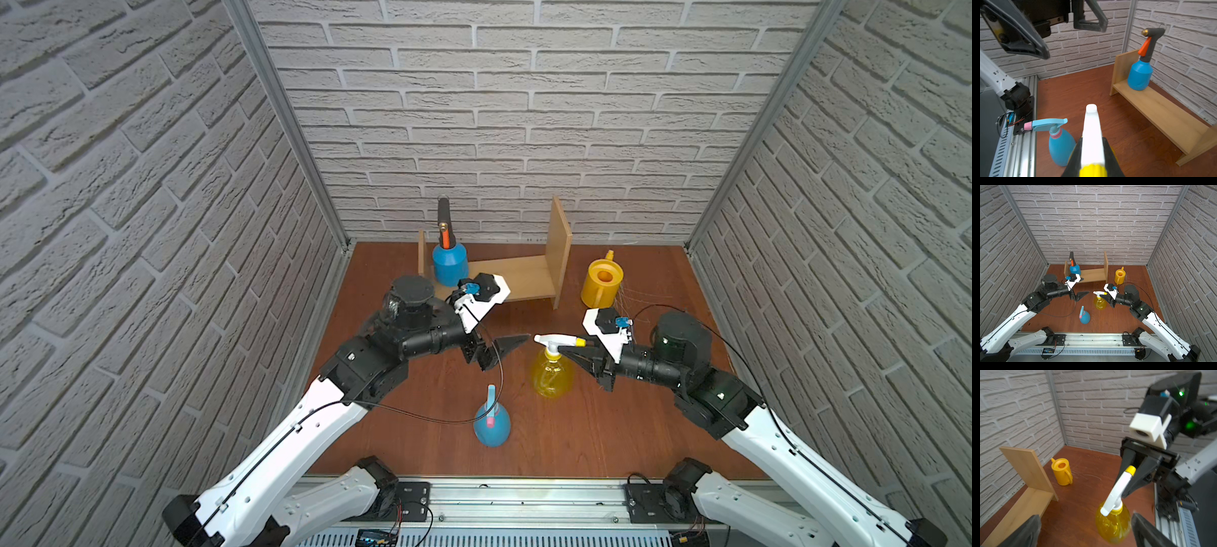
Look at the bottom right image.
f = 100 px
Robot self-check: advance 30 in in gripper direction; still short of the can at <1061, 472>?
A: Yes
B: No
B
What left-right and up-down translation of the end effector aligns it with the yellow bottle at <1113, 524>, leaving depth alone?
A: left: 1.9 in, then down: 3.7 in
B: right: 1.9 in, then down: 3.7 in
C: left: 1.9 in, then up: 3.7 in
D: right: 1.9 in, then up: 3.7 in
B
With 1 in more along my pointing direction, would I still be short of the yellow bottle at <1113, 524>?
A: No
B: Yes
B
How big is the sideways gap from the hand to the can at <1061, 472>, and which way?
A: left: 5.1 in
B: right: 5.1 in
A
